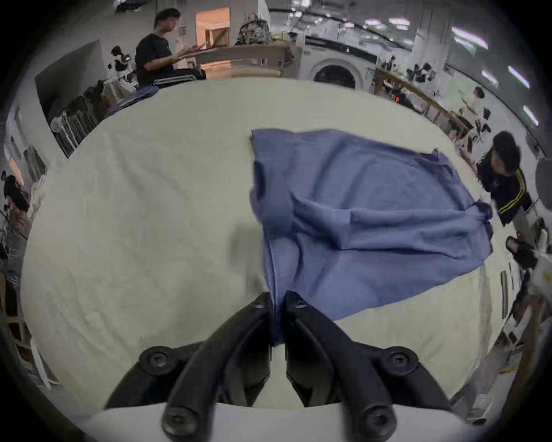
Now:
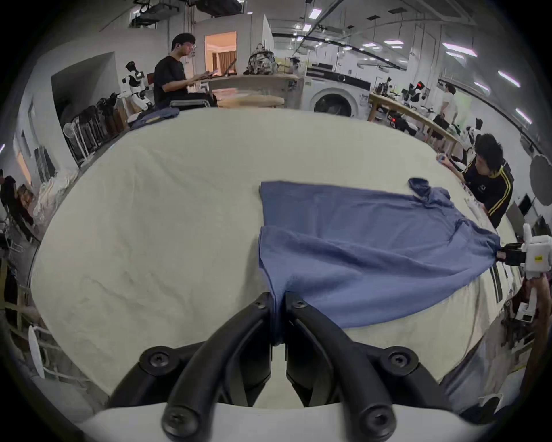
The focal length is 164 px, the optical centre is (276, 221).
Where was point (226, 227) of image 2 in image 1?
[179, 250]
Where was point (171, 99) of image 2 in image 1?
[155, 78]
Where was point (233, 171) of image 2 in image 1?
[199, 156]
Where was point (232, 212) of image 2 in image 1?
[188, 223]
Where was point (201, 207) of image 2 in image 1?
[150, 216]
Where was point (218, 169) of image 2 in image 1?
[181, 156]
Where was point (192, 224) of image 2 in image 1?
[138, 244]
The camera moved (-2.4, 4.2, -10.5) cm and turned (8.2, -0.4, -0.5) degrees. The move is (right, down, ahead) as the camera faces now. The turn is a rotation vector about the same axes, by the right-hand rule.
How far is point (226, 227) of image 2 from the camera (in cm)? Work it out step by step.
Same point in image 1: (179, 250)
Lens distortion: too large to triangulate
Depth: about 25.4 cm
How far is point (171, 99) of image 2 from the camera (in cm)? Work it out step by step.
Same point in image 1: (155, 78)
Lens distortion: too large to triangulate
Depth: about 100.4 cm
